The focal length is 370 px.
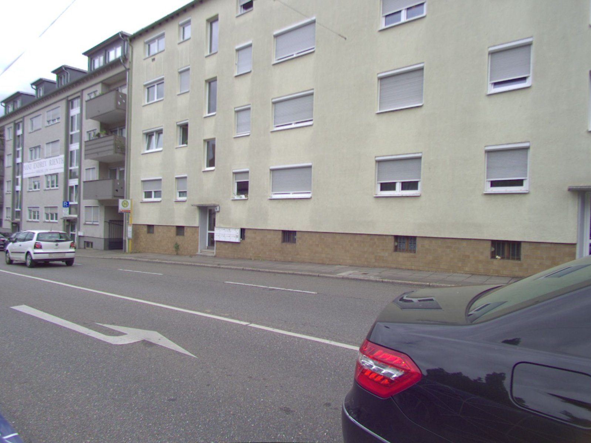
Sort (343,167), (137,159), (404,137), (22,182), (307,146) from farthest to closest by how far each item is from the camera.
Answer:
(22,182) > (137,159) > (307,146) > (343,167) > (404,137)

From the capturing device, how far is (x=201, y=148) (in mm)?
18881

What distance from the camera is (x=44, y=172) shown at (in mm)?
31513

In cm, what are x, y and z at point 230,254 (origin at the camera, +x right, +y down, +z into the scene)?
(-311, 156, 1754)

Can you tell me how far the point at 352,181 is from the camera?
1386 centimetres

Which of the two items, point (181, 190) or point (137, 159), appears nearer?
point (181, 190)

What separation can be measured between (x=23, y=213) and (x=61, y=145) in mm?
10385

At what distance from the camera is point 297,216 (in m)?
15.3

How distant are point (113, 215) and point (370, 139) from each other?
19913mm

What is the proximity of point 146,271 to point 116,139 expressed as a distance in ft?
42.6

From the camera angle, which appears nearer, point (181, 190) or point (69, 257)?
point (69, 257)

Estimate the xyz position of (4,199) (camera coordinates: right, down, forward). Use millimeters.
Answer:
(-31318, -2268, 37796)

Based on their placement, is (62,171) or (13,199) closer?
(62,171)

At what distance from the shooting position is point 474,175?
11532 mm

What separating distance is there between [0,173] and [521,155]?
153 ft

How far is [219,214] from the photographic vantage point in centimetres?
1801

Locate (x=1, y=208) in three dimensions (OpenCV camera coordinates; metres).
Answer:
(-33.45, -1.45, 40.02)

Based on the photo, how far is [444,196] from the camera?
39.4ft

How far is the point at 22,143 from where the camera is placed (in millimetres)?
35631

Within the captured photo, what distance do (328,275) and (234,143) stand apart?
8632 mm

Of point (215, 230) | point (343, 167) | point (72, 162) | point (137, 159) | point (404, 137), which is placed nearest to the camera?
point (404, 137)

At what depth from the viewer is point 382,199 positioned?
1318 centimetres

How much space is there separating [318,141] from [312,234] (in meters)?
3.60
